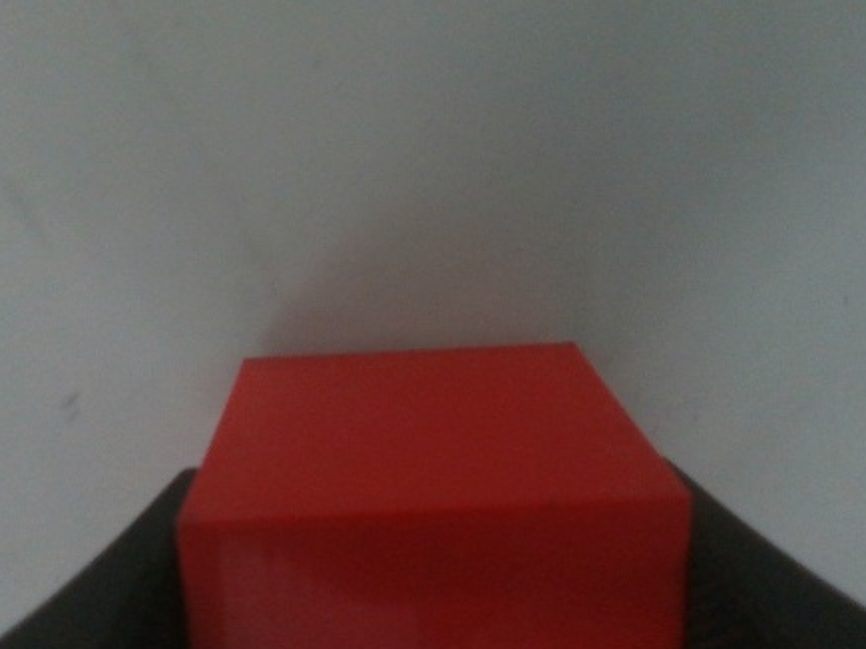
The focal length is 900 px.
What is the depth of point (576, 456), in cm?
10.7
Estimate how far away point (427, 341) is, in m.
0.140
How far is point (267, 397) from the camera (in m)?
0.125
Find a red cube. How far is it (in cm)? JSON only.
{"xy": [433, 516], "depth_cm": 9.4}
